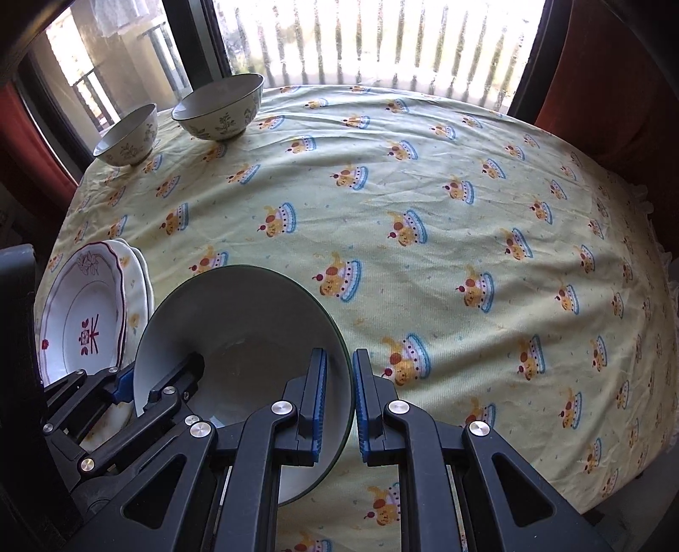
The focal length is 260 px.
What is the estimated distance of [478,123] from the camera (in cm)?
29.4

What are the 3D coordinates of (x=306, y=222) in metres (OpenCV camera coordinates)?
(-0.027, -0.061, 0.226)

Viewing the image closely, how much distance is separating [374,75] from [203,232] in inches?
78.75

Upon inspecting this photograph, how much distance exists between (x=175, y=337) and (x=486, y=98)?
231.4 cm

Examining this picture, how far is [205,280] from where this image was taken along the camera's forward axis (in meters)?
0.125

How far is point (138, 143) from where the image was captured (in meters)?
0.249

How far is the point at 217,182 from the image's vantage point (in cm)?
24.9

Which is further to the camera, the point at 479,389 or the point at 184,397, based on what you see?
the point at 479,389

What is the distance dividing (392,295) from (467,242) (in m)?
0.090

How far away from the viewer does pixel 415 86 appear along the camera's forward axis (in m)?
1.449

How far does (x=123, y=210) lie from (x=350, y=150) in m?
0.308

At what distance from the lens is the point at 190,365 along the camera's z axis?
13.0 cm

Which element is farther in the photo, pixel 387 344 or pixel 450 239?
pixel 450 239

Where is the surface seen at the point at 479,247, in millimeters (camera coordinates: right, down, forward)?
(130, -40, 212)

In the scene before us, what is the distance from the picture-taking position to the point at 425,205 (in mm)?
230

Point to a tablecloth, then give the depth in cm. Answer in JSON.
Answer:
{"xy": [425, 140], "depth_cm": 27.1}

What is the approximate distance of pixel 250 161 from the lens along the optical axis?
0.864 ft

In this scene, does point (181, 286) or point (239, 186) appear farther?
point (239, 186)
